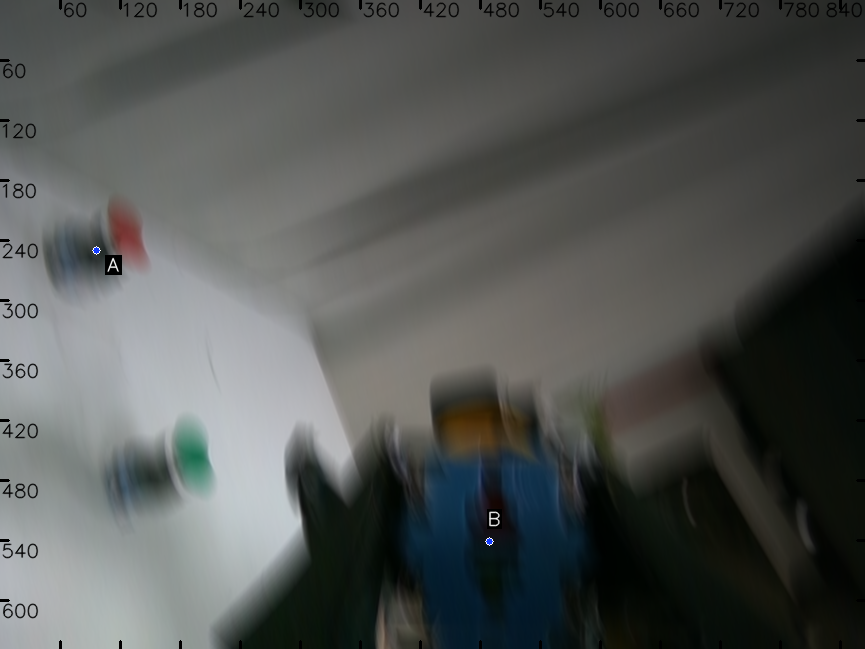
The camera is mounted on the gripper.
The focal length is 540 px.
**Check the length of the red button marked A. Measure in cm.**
approx. 8.4 centimetres

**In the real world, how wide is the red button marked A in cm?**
approx. 3.7 centimetres

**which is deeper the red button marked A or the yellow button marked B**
the red button

